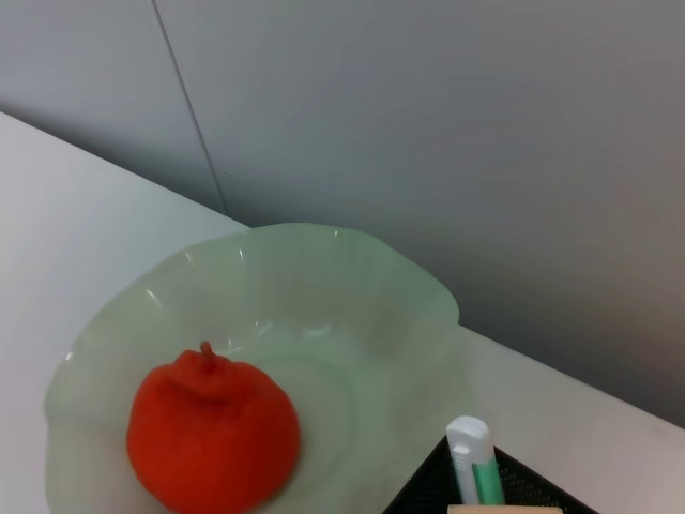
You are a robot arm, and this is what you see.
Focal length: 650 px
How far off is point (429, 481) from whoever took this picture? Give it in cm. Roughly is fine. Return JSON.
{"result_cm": 22}
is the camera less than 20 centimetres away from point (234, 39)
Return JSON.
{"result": false}
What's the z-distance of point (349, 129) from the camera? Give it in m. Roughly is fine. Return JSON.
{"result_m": 0.41}
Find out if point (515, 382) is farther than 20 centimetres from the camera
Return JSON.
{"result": true}
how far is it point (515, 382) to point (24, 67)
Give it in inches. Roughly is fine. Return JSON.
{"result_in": 21}
